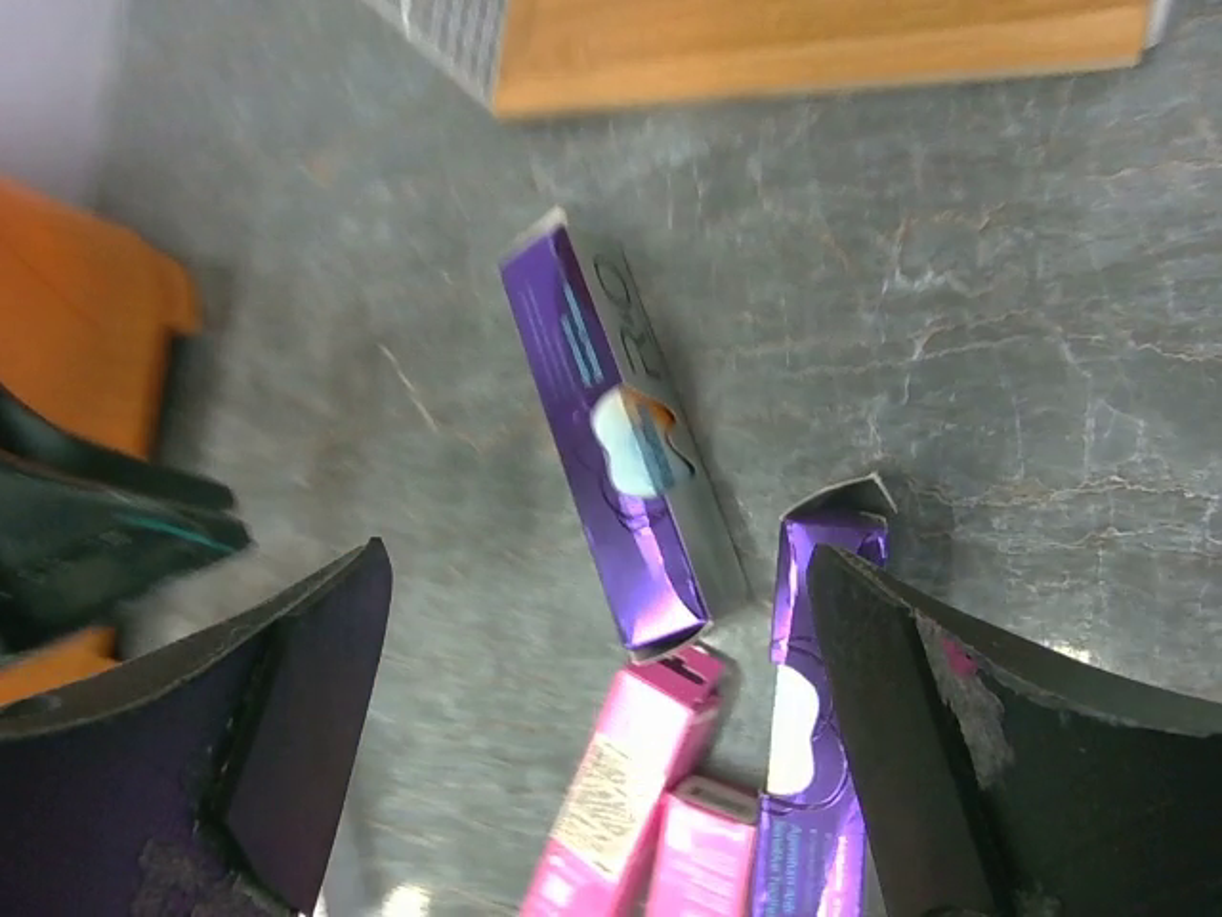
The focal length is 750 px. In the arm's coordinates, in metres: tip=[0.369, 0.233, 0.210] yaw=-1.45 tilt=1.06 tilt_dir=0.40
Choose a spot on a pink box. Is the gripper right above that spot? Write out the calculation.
Pink box: at (659, 707)
Spot straight below the gripper: (773, 558)
Offset right in the picture ≈ -0.055 m
Offset up in the picture ≈ -0.063 m
Picture right, in the arm's axes = (cos(yaw), sin(yaw)) = (cos(-1.45), sin(-1.45)) = (0.121, -0.993)
Picture up, in the arm's axes = (-sin(yaw), cos(yaw)) = (0.993, 0.121)
Move = offset right * picture right + offset up * picture up = -0.055 * (0.121, -0.993) + (-0.063) * (0.993, 0.121) = (-0.069, 0.047) m
New position = tip + move = (0.369, 0.233) + (-0.069, 0.047) = (0.300, 0.280) m
Length of the move = sqrt((-0.069)^2 + 0.047^2) = 0.083 m
Lined up (within 0.02 m)? 0.083 >= 0.02, so no
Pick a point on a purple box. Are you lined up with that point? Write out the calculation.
Purple box: at (812, 830)
Spot straight below the gripper: (773, 558)
Offset right in the picture ≈ 0.010 m
Offset up in the picture ≈ -0.098 m
Picture right, in the arm's axes = (cos(yaw), sin(yaw)) = (cos(-1.45), sin(-1.45)) = (0.121, -0.993)
Picture up, in the arm's axes = (-sin(yaw), cos(yaw)) = (0.993, 0.121)
Move = offset right * picture right + offset up * picture up = 0.010 * (0.121, -0.993) + (-0.098) * (0.993, 0.121) = (-0.096, -0.022) m
New position = tip + move = (0.369, 0.233) + (-0.096, -0.022) = (0.273, 0.211) m
Length of the move = sqrt((-0.096)^2 + (-0.022)^2) = 0.098 m
Lined up (within 0.02 m)? 0.098 >= 0.02, so no
